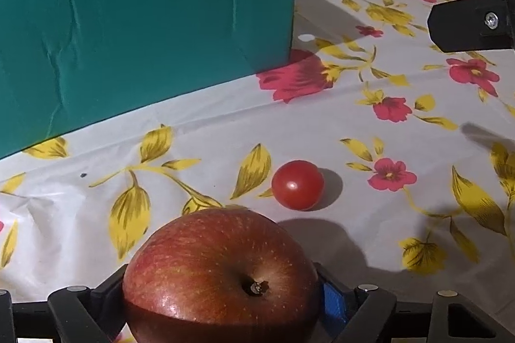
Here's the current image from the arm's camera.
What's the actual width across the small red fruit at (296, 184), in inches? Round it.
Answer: 1
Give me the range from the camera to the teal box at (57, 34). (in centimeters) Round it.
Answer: 18
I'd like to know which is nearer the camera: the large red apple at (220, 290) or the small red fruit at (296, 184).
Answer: large red apple
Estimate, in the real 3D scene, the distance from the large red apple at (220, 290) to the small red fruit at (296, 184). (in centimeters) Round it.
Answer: 9
